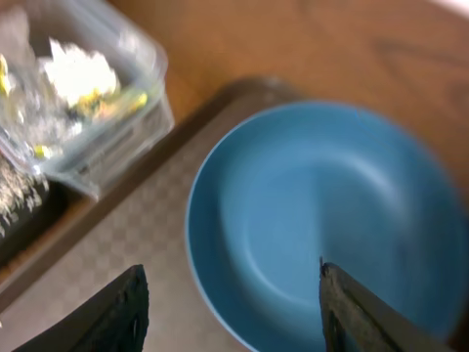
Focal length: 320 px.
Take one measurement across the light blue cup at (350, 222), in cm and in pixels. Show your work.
Physical size: about 20.1 cm
Edge pixels: (187, 239), (464, 211)
Apparent size = sqrt((464 - 187)^2 + (239 - 211)^2) = 278 px
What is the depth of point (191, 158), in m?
0.311
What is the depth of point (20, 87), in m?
0.243
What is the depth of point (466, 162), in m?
0.293
